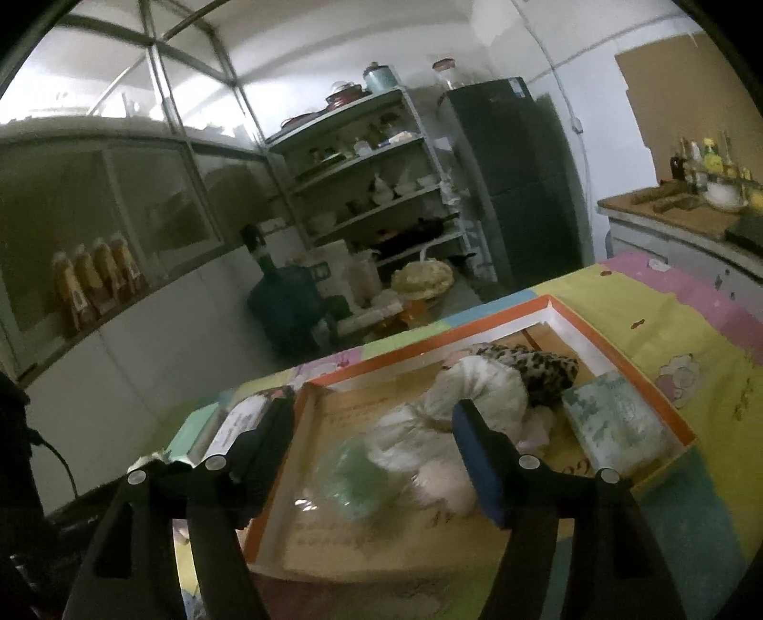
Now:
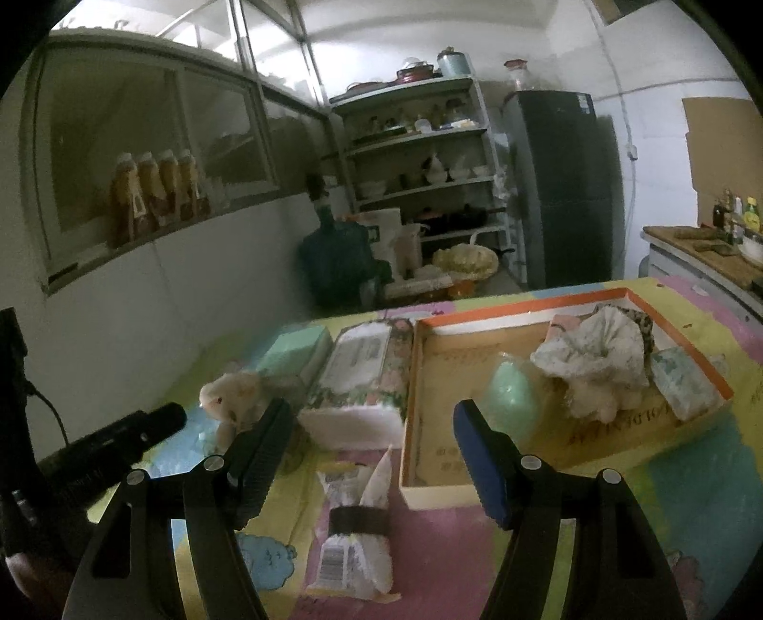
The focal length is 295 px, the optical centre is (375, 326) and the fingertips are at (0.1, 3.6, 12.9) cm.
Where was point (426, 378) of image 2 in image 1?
[311, 445]
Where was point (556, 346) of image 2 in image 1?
[396, 419]
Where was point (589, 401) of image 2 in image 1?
[435, 487]
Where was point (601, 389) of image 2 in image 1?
[449, 472]
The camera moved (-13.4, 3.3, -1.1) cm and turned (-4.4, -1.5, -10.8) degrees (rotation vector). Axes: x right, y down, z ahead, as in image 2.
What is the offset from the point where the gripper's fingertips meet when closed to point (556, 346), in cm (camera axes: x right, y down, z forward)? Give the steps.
In image 1: (396, 419)
Lens distortion: too large to triangulate
Estimated depth ≈ 20.2 cm
Right of the camera ≈ 14.4 cm
Down from the camera ≈ 1.6 cm
Offset = (right, down, depth) − fingertips = (14.4, 1.6, 20.2) − (0.1, 3.6, 12.9) = (14.3, -2.0, 7.3) cm
If I closed now, would that point be between the fingertips? no
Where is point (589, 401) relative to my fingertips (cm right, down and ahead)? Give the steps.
In image 1: (435, 487)
Lens distortion: too large to triangulate
Estimated depth ≈ 16.8 cm
Right of the camera ≈ 15.6 cm
Down from the camera ≈ 5.5 cm
Offset = (right, down, depth) − fingertips = (15.6, 5.5, 16.8) − (0.1, 3.6, 12.9) = (15.5, 1.9, 3.9) cm
If I closed now, would that point be between the fingertips? no
